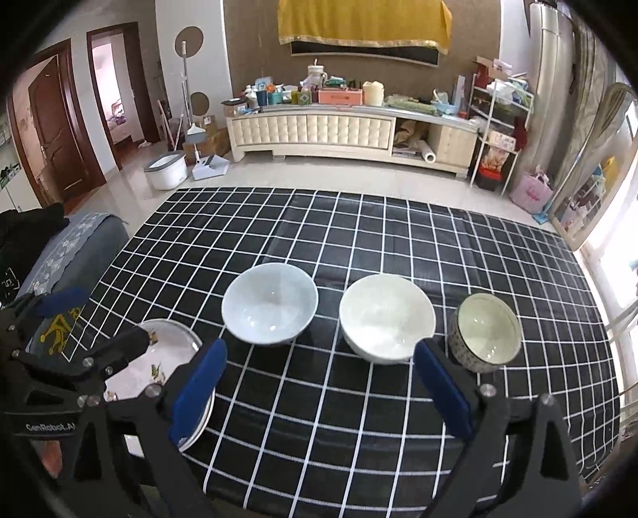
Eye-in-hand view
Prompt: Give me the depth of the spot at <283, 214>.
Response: Approx. 47.6 centimeters

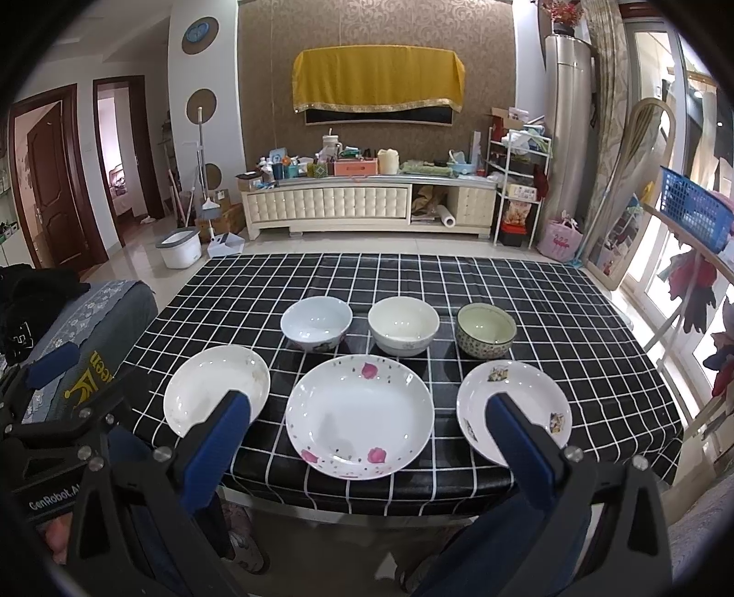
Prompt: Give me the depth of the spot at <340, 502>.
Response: Approx. 28.9 centimeters

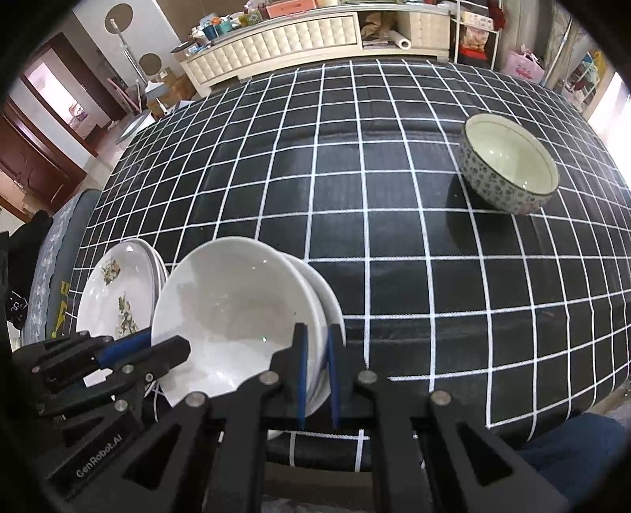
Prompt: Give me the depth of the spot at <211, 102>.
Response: Approx. 37.0 centimeters

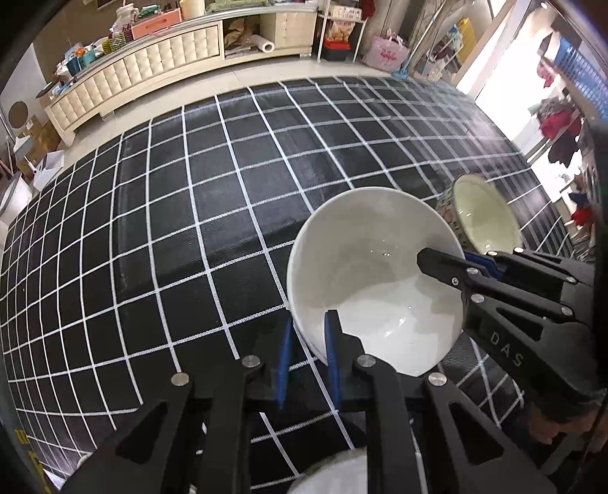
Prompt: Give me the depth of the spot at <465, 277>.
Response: Approx. 10.5 centimeters

